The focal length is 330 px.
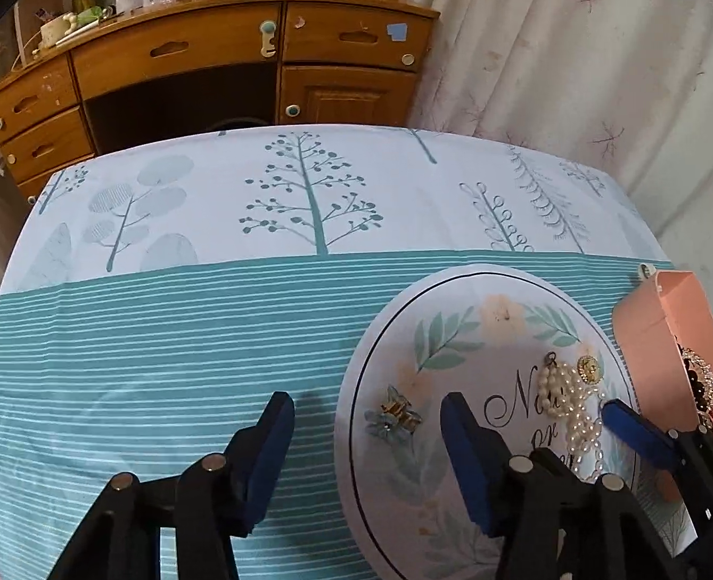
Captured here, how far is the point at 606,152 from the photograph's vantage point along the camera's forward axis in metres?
0.357

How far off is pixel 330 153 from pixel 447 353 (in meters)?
0.162

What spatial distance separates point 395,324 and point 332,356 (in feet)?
0.117

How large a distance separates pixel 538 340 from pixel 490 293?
1.57 inches

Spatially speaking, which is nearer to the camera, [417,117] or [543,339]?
[543,339]

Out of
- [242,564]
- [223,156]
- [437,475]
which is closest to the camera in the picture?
[242,564]

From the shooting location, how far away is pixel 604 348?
6.83 inches

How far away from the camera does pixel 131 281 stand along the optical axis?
0.484 ft

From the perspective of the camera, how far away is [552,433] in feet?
0.452

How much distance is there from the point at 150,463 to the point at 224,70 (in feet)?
2.470

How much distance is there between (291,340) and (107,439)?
0.101 meters

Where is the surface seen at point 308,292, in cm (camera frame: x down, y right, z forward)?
(0.1, -2.4, 16.0)

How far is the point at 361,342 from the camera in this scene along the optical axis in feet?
0.493

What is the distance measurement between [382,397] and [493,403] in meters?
0.057

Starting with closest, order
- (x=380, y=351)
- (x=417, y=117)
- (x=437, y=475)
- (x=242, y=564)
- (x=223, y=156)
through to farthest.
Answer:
1. (x=242, y=564)
2. (x=437, y=475)
3. (x=380, y=351)
4. (x=223, y=156)
5. (x=417, y=117)

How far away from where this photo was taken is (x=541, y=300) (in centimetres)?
18.4

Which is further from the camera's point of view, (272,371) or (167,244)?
(167,244)

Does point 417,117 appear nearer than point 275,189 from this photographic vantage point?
No

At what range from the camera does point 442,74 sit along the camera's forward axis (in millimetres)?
608

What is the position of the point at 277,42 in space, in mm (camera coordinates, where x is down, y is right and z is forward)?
(-534, -169, 540)

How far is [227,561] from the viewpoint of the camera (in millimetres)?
43

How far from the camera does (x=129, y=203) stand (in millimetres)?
176

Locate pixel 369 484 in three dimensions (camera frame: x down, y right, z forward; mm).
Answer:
(78, 5, 116)
